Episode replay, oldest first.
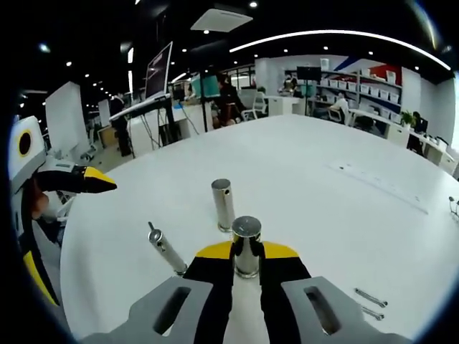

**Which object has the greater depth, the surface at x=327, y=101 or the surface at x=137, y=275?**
surface at x=327, y=101

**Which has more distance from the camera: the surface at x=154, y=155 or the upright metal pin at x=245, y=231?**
surface at x=154, y=155

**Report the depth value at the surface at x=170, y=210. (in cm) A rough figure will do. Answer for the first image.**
21

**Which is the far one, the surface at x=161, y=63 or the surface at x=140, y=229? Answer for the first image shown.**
surface at x=161, y=63

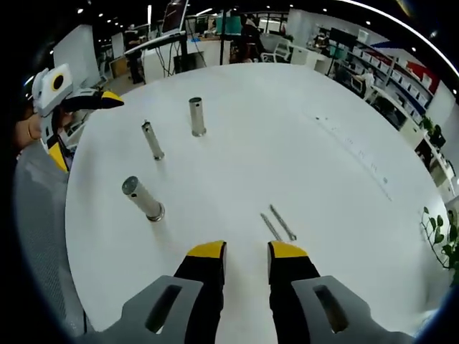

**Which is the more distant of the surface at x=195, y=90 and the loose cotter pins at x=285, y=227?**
surface at x=195, y=90

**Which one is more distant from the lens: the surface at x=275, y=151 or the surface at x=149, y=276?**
surface at x=275, y=151

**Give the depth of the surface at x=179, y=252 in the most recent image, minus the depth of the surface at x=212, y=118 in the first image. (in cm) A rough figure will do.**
-195

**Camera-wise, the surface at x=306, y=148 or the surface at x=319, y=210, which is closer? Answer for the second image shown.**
surface at x=319, y=210

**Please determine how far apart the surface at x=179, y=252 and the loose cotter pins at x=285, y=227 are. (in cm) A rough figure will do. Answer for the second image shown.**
12

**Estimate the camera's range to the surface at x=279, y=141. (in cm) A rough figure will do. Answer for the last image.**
25

